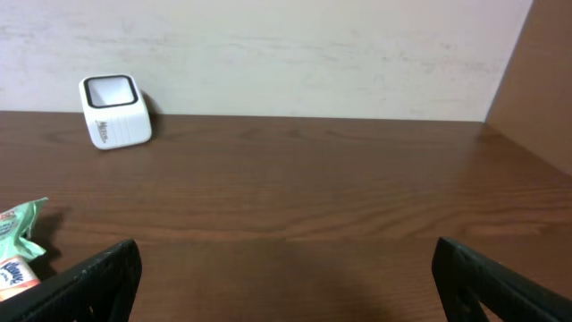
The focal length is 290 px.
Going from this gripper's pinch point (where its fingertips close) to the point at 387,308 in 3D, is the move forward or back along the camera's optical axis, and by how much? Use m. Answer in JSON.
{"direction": "forward", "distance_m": 0.162}

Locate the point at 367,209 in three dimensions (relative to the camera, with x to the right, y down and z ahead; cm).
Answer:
(10.8, 6.4, 37.2)

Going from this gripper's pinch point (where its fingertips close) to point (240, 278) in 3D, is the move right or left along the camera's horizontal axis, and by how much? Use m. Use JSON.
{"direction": "left", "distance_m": 0.040}

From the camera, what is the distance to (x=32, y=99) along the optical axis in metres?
0.55

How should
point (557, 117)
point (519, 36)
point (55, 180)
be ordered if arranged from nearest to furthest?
point (55, 180) < point (557, 117) < point (519, 36)

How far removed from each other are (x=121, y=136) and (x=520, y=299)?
19.79 inches

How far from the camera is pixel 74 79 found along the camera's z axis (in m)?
0.54

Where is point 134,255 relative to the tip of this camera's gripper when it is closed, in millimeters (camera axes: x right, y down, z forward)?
(-47, -5, -4)

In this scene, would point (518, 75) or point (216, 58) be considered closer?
point (216, 58)

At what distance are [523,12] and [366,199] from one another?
1.704 ft

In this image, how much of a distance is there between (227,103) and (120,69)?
0.21 meters

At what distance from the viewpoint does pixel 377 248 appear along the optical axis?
316mm

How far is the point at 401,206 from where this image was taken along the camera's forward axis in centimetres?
38.4

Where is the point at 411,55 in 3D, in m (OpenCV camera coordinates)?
(0.257, -0.210, 0.579)

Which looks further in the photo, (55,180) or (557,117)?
(557,117)

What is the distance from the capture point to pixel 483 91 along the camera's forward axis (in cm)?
63.5

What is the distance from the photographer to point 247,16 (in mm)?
517

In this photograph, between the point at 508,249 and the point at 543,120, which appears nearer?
the point at 508,249

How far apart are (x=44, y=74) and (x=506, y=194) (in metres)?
0.81

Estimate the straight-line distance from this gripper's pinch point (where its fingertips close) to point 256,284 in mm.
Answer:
194

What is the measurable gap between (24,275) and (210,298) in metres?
0.15

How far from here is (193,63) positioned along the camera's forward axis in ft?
1.80

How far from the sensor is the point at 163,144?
0.48 meters

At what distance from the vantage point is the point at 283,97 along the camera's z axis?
599 millimetres

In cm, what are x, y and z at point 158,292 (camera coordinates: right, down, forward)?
(-11.1, 11.8, 25.5)

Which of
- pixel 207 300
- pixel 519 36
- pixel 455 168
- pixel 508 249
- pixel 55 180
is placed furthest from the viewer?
pixel 519 36

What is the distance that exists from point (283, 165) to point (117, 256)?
1.224 ft
